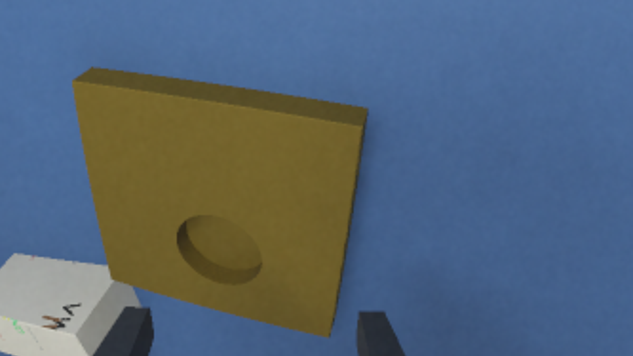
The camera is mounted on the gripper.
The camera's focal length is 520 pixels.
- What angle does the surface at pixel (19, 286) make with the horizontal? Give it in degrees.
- ~90 degrees.
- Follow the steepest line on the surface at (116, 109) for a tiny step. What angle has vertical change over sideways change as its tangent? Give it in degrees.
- ~0 degrees.
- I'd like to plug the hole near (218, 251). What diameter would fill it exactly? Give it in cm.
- ~3.9 centimeters.
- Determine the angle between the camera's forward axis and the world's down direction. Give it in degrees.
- ~36 degrees.
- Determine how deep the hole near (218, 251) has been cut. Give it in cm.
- ~1.0 centimeters.
